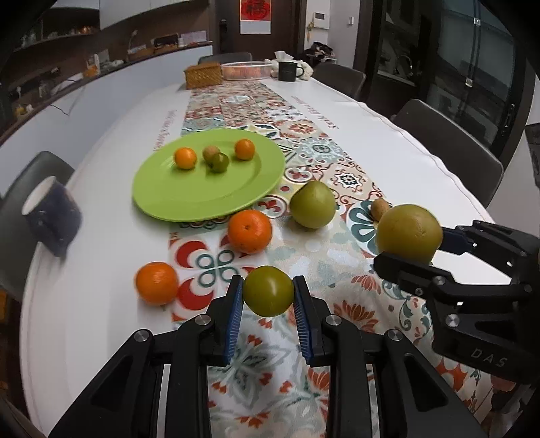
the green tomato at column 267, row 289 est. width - 1.2 in
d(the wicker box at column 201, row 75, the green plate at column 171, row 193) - 29.5 in
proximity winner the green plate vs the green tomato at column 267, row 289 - the green tomato
